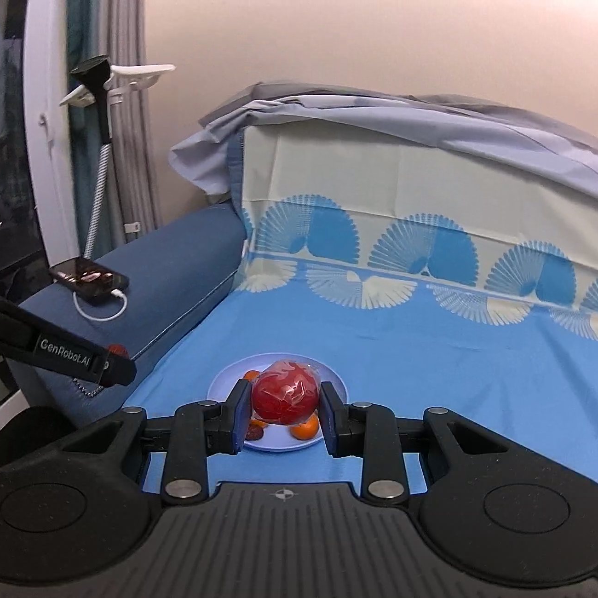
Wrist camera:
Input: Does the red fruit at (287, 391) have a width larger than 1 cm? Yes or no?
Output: Yes.
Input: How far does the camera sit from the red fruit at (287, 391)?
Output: 12.8 cm.
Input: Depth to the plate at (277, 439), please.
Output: 42.3 cm.
